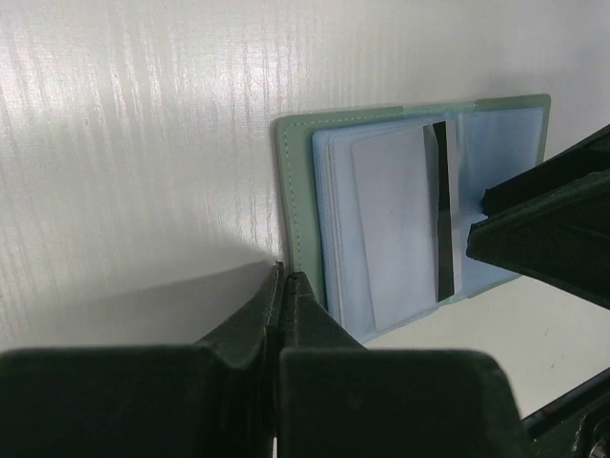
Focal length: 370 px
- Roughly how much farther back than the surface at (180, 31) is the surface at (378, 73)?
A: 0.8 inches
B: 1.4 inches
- B: 1.4 inches
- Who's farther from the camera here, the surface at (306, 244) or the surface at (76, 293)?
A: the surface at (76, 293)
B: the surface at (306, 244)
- B: the surface at (306, 244)
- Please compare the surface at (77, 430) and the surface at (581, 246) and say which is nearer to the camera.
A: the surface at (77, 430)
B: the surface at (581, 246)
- A: the surface at (77, 430)
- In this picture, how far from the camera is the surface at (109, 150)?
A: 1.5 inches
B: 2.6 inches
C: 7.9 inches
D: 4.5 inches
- D: 4.5 inches
